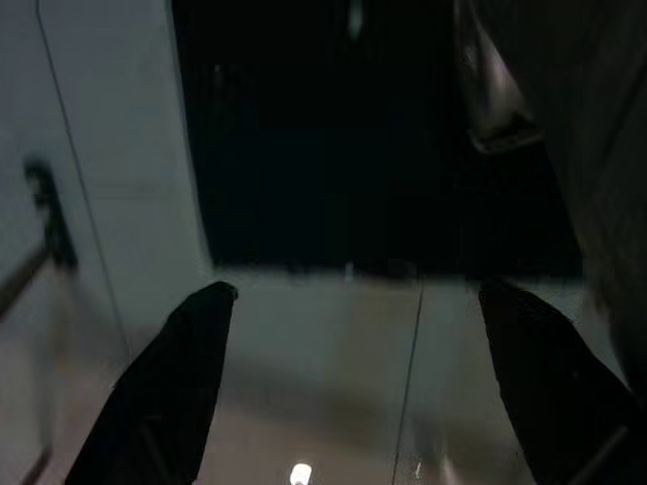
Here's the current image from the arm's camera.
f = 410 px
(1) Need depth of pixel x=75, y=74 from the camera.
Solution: approximately 593 millimetres
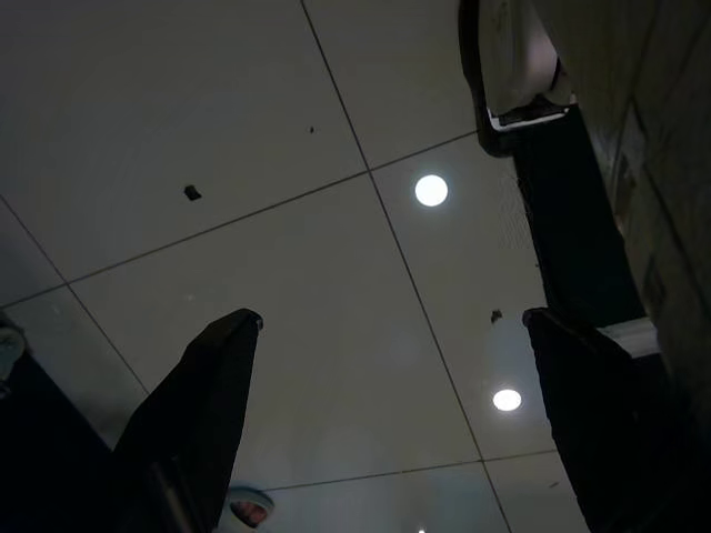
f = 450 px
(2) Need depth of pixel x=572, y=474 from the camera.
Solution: approximately 90 millimetres
